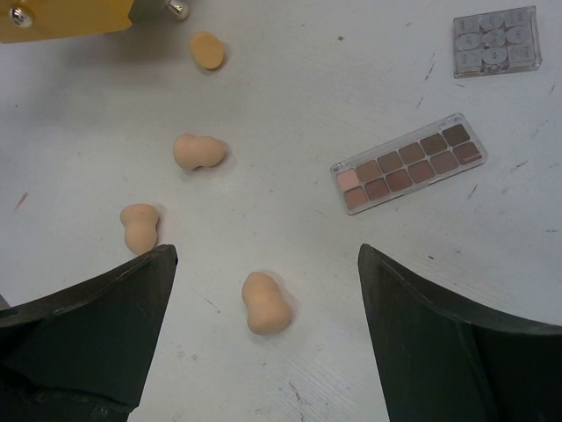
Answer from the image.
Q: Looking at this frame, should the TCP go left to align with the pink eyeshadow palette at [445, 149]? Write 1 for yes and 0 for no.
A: 0
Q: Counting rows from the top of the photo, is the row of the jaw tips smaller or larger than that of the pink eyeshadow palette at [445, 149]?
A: larger
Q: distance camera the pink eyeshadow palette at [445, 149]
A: approx. 0.312 m
